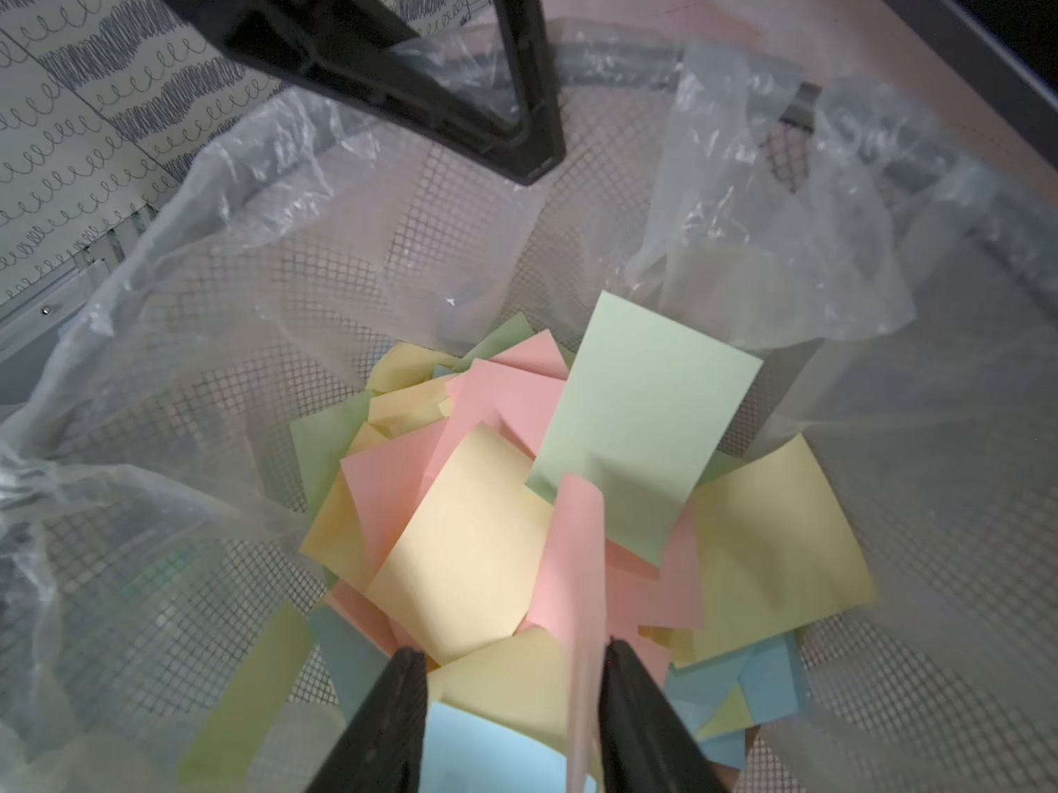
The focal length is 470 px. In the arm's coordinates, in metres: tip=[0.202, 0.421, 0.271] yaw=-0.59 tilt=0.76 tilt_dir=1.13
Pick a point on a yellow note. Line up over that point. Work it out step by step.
Yellow note: pixel (454, 581)
Where the gripper would land: (539, 614)
Error right in the image ≈ -0.036 m
Error up in the image ≈ 0.010 m
Image right, in the arm's axes = (cos(yaw), sin(yaw)) = (cos(-0.59), sin(-0.59)) = (0.831, -0.556)
Image up, in the arm's axes = (-sin(yaw), cos(yaw)) = (0.556, 0.831)
Move = error right * image right + error up * image up = -0.036 * (0.831, -0.556) + 0.010 * (0.556, 0.831) = (-0.024, 0.028) m
Target = tip + move = (0.202, 0.421) + (-0.024, 0.028) = (0.178, 0.449) m
Distance to move = sqrt((-0.024)^2 + 0.028^2) = 0.037 m
Lined up to begin with (within 0.02 m)? 0.037 >= 0.02, so no
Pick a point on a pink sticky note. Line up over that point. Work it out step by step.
Pink sticky note: pixel (384, 470)
Where the gripper would land: (539, 614)
Error right in the image ≈ -0.068 m
Error up in the image ≈ 0.052 m
Image right, in the arm's axes = (cos(yaw), sin(yaw)) = (cos(-0.59), sin(-0.59)) = (0.831, -0.556)
Image up, in the arm's axes = (-sin(yaw), cos(yaw)) = (0.556, 0.831)
Move = error right * image right + error up * image up = -0.068 * (0.831, -0.556) + 0.052 * (0.556, 0.831) = (-0.028, 0.081) m
Target = tip + move = (0.202, 0.421) + (-0.028, 0.081) = (0.174, 0.502) m
Distance to move = sqrt((-0.028)^2 + 0.081^2) = 0.086 m
Lined up to begin with (within 0.02 m)? 0.086 >= 0.02, so no
